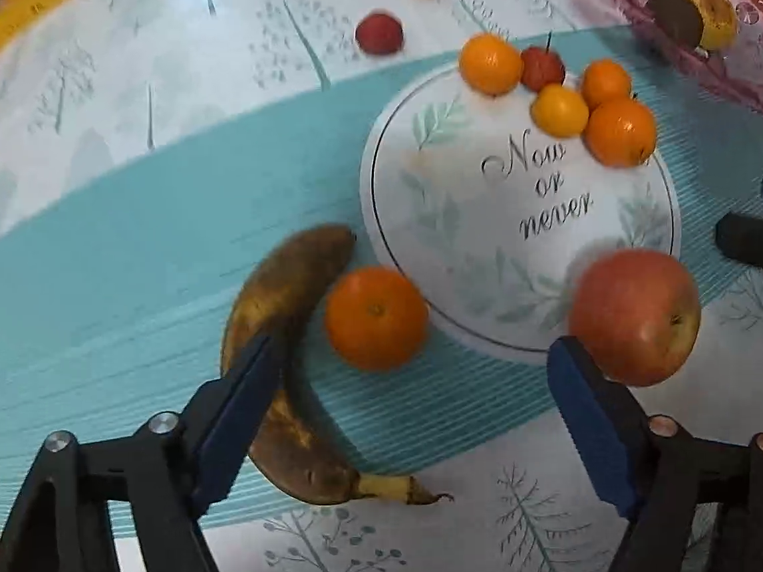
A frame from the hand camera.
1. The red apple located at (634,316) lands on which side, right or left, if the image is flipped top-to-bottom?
right
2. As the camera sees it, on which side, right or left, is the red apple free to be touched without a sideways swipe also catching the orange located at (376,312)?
right
